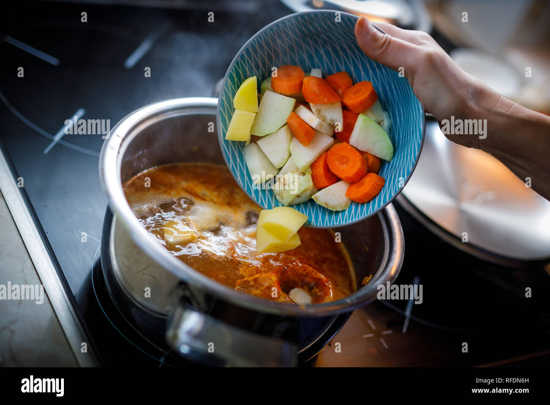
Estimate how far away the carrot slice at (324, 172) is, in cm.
47.3
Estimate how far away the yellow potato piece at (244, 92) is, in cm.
45.3
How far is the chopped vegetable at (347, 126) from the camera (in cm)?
47.2
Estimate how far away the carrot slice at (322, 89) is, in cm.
45.9
